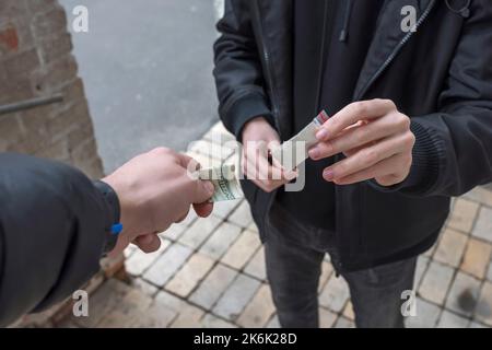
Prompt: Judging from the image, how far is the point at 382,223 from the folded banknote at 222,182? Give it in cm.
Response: Estimated: 23.4 centimeters.

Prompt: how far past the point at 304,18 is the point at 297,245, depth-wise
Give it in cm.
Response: Depth difference is 16.1 centimeters.

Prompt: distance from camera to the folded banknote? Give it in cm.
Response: Depth: 87.6 centimeters.

